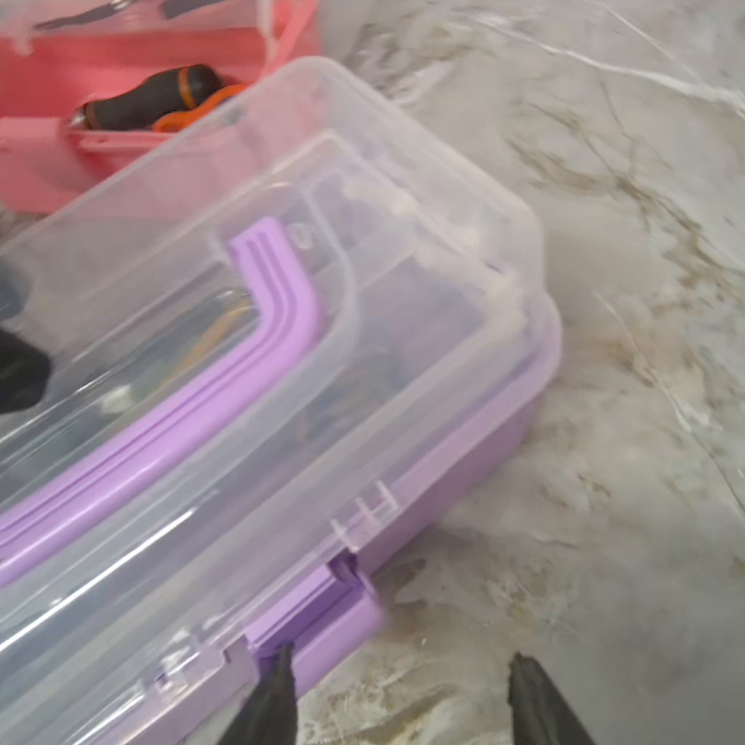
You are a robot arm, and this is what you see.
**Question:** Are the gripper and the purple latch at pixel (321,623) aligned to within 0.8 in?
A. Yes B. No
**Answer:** B

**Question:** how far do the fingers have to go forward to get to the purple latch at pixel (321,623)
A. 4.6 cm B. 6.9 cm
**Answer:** A

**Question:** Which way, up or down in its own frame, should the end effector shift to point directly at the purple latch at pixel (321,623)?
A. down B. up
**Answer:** A

